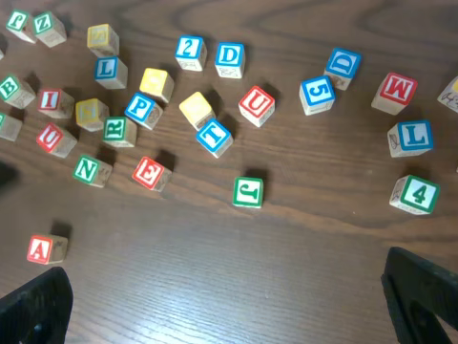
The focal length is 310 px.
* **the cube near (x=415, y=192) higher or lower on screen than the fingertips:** Higher
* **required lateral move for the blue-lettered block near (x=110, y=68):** Left
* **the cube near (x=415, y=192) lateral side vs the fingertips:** Right
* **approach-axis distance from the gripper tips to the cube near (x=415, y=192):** 8 in
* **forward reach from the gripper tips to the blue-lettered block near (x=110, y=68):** 13 in
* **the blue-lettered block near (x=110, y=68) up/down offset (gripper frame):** 1 in up
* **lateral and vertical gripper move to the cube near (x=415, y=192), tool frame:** 8 in right, 3 in down
